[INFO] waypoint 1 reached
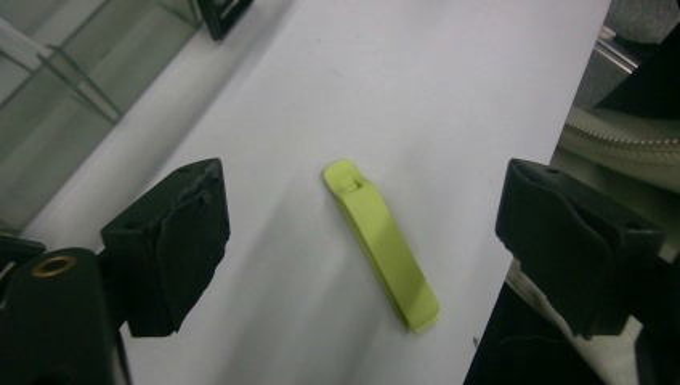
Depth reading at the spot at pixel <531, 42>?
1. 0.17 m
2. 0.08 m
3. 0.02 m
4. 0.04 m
1. 0.17 m
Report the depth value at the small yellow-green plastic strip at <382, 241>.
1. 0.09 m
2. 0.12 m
2. 0.12 m
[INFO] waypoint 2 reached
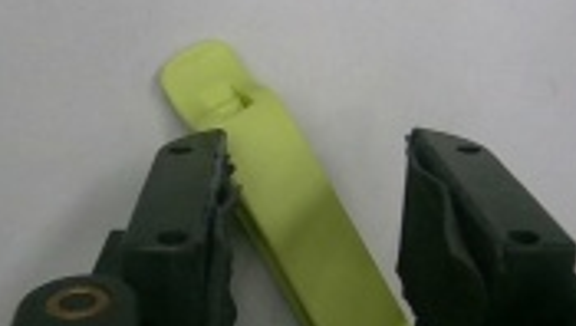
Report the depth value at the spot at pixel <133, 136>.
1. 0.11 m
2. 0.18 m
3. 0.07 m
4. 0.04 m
1. 0.11 m
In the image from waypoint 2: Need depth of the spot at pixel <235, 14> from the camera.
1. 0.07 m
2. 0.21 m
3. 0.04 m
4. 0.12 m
4. 0.12 m
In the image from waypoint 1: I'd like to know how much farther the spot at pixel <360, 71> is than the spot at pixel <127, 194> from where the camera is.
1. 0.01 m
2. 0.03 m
2. 0.03 m
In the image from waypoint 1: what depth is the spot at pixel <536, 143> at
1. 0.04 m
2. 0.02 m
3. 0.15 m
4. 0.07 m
3. 0.15 m
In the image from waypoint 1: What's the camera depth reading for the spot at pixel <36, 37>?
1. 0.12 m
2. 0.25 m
1. 0.12 m
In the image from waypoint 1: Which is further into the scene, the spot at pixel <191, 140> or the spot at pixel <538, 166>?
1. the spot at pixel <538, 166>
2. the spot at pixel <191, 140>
2. the spot at pixel <191, 140>
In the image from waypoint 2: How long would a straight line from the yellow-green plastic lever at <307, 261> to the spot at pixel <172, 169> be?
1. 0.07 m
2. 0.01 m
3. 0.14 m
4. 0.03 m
4. 0.03 m
